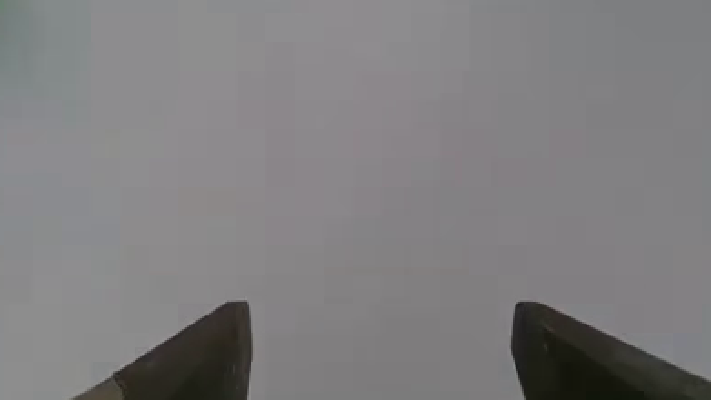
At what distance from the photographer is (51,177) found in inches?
6.73

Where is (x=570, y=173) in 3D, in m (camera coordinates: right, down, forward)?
(0.070, -0.008, 0.195)

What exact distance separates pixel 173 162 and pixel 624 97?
5.99 inches

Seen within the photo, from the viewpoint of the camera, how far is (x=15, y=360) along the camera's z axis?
0.154m

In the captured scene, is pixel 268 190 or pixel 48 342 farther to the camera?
pixel 268 190

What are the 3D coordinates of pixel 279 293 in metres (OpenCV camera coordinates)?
(-0.022, 0.027, 0.169)

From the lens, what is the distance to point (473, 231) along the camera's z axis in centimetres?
18.2

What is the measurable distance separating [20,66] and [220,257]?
9.0 centimetres

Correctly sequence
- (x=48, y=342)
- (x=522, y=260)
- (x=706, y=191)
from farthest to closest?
(x=706, y=191)
(x=522, y=260)
(x=48, y=342)

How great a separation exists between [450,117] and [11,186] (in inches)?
5.41

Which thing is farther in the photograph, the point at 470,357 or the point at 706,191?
the point at 706,191

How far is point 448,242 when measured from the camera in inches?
7.09

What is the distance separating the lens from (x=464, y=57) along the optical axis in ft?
0.671

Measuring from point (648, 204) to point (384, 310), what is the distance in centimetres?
9.4

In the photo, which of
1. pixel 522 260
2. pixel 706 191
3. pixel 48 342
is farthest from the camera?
pixel 706 191

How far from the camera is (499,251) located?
17.9 centimetres

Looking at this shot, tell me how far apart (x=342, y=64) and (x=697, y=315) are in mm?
135

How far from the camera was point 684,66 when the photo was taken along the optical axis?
21.2 centimetres

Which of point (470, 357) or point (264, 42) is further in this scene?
point (264, 42)

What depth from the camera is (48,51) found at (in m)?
0.187

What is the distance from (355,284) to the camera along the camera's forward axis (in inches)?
6.81

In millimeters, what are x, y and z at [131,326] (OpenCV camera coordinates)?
(-63, 35, 160)

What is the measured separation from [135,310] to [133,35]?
92 millimetres
